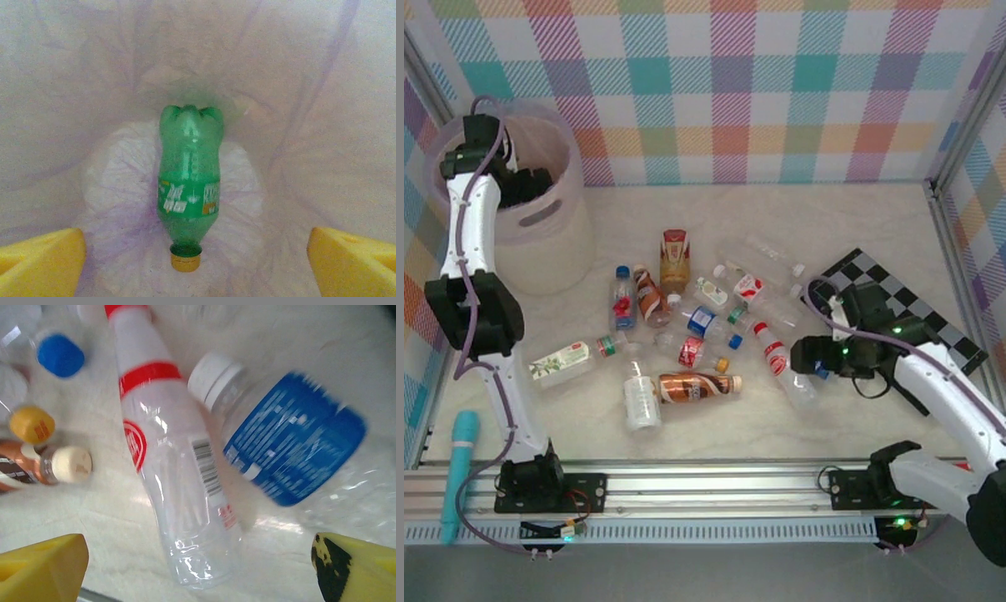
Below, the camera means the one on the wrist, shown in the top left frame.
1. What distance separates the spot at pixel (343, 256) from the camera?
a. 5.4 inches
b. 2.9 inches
b
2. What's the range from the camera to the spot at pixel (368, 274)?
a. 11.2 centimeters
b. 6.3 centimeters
b
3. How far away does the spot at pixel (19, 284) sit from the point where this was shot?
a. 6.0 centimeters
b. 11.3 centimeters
a
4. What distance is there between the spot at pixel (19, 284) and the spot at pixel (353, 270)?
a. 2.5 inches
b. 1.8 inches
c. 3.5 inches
c
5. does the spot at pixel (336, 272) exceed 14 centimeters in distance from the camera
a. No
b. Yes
a
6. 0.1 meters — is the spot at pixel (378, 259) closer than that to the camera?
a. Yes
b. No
a
